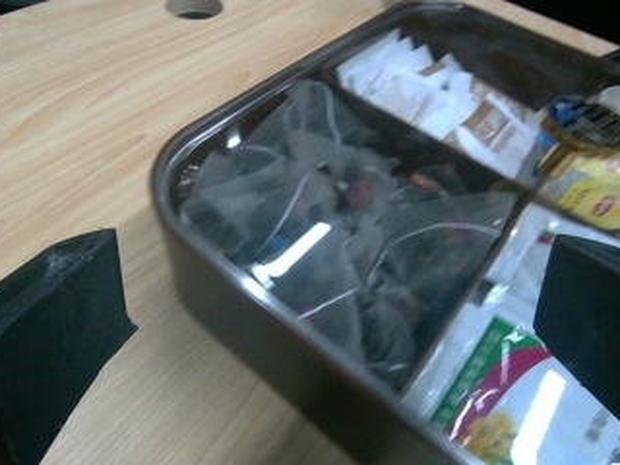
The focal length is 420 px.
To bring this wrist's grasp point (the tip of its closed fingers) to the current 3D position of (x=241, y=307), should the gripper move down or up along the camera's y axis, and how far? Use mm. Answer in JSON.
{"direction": "down", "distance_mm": 19}

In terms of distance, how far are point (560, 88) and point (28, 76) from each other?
0.353m

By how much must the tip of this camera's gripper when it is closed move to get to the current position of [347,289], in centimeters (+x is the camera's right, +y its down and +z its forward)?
(0.8, 1.4, 3.6)

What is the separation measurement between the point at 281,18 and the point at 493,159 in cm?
23.4

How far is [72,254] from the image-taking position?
0.242ft

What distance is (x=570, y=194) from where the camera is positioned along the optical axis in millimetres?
215

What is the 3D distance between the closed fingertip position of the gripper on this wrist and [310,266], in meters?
0.042

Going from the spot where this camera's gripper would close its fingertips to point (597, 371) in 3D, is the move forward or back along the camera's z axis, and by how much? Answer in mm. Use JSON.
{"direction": "back", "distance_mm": 33}

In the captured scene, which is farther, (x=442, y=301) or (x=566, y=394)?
(x=442, y=301)

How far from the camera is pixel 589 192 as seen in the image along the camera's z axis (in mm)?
211

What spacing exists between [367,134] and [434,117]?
0.164ft

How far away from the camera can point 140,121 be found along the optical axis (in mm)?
265

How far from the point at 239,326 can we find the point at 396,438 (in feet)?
0.216

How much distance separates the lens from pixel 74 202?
21.9cm

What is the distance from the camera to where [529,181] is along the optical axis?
239mm

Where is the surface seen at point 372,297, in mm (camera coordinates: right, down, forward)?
(23, 24, 155)

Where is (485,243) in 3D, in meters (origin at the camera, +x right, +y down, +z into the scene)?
(0.067, 0.004, 0.165)

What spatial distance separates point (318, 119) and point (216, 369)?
12.6 cm

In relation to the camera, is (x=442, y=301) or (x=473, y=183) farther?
(x=473, y=183)

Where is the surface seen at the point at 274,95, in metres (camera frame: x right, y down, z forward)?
(-0.017, -0.065, 0.198)

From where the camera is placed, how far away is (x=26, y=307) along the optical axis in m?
0.059

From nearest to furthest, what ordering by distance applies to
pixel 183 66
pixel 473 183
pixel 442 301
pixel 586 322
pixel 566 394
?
pixel 586 322
pixel 566 394
pixel 442 301
pixel 473 183
pixel 183 66

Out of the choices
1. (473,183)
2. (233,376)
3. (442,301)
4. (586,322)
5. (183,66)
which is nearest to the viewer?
(586,322)

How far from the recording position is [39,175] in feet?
0.747

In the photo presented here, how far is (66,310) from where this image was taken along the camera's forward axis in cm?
6.9

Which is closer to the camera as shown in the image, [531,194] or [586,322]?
[586,322]

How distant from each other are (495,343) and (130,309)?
0.151 meters
